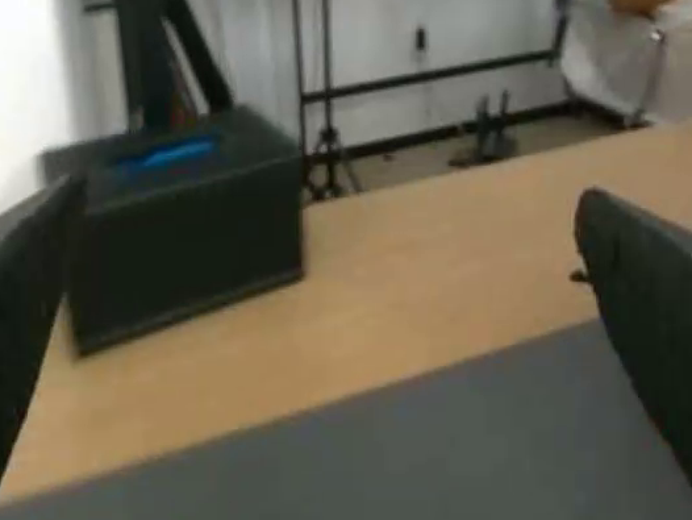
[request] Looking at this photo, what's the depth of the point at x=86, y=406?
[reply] Around 17.2 in.
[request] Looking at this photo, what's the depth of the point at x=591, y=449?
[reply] Around 15.8 in.
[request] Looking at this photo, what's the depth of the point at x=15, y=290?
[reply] Around 3.8 in.
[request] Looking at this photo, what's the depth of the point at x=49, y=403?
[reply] Around 17.3 in.
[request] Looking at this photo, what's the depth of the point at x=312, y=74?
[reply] Around 111.9 in.
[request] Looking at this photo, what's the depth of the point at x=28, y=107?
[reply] Around 21.5 in.
